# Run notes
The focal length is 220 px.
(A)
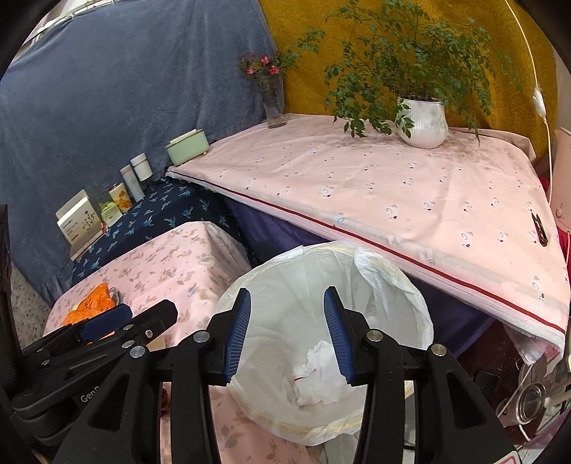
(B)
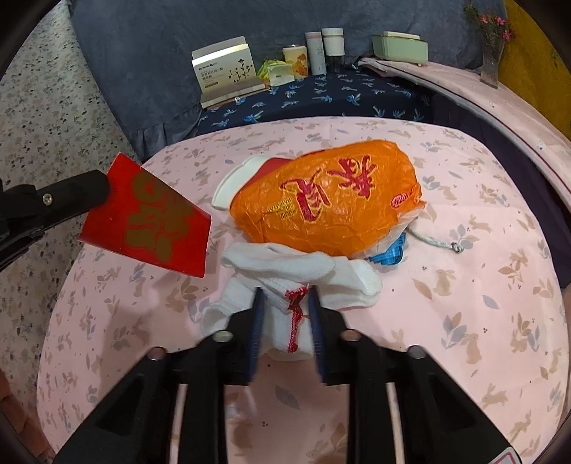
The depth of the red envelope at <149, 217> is 0.112 metres.
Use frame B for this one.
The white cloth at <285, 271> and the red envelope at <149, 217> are 0.086 metres apart.
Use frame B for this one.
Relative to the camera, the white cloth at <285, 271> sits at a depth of 0.116 metres.
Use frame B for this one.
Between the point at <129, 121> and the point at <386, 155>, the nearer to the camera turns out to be the point at <386, 155>.
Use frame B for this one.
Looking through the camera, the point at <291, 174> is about 0.150 metres away.
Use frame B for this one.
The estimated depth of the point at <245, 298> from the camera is 0.122 metres.
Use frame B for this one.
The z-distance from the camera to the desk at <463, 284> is 0.126 metres.
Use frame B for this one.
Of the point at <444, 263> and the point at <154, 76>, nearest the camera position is the point at <444, 263>.
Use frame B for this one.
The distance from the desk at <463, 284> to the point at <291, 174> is 0.155 metres.
